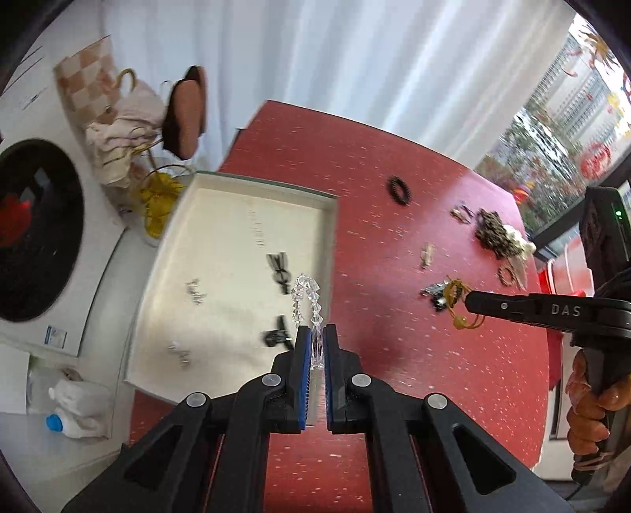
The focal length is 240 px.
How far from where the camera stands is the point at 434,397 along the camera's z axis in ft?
0.197

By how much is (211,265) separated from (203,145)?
67.8cm

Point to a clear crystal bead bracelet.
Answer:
[306, 293]

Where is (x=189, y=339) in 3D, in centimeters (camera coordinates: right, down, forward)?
(-14.4, 7.8, 24.0)

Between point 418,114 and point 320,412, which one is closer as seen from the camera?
point 320,412

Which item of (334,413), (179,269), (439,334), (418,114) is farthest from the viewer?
(418,114)

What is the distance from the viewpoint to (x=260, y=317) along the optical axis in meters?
0.269

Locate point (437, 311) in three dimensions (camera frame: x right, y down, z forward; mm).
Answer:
(178, 62, 327)

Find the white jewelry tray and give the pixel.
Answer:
(220, 220)

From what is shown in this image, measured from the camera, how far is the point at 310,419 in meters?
0.211

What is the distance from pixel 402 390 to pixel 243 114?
2.561 ft

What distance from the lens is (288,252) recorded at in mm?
310

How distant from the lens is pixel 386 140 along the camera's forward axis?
48.3 centimetres

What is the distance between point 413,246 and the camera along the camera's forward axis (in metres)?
0.366

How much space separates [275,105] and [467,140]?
53.2cm

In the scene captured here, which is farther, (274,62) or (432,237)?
(274,62)

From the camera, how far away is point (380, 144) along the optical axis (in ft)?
1.546

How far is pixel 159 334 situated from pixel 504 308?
34.1 centimetres

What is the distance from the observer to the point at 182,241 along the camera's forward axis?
284mm
